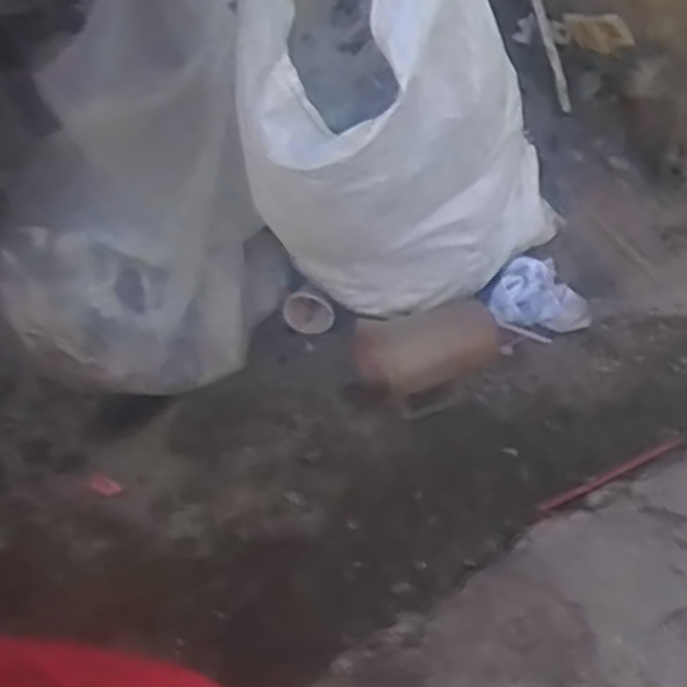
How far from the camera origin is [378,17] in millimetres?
869

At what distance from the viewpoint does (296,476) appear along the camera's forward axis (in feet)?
4.212

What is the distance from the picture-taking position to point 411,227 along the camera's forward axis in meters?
1.164

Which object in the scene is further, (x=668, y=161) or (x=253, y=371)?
(x=668, y=161)

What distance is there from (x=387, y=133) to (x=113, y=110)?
1.550 feet

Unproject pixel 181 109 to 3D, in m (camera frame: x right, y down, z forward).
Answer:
(-0.221, -0.320, 1.211)

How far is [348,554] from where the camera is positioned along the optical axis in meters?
1.161

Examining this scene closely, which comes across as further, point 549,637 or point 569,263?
point 569,263

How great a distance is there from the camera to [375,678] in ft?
3.191

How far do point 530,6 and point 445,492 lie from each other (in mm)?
1179

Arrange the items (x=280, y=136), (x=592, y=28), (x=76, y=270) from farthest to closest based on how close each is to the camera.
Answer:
(x=592, y=28) > (x=76, y=270) > (x=280, y=136)

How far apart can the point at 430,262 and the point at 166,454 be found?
475mm

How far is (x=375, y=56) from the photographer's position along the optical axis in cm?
106.4

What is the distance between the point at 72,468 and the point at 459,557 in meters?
0.588

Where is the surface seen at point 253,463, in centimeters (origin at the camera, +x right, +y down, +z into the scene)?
(-13.0, 17.4, 128.2)

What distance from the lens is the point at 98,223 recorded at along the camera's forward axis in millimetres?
1246

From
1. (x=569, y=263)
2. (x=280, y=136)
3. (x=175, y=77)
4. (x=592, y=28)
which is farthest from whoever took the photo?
(x=592, y=28)

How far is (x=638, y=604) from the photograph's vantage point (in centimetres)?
98.6

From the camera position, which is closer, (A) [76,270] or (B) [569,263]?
(A) [76,270]

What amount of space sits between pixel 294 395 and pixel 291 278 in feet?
0.696

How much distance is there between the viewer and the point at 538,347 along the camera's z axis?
1443mm

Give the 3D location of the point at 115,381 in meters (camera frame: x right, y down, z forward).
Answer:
(-0.338, 0.056, 1.325)

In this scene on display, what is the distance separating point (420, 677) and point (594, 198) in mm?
1144
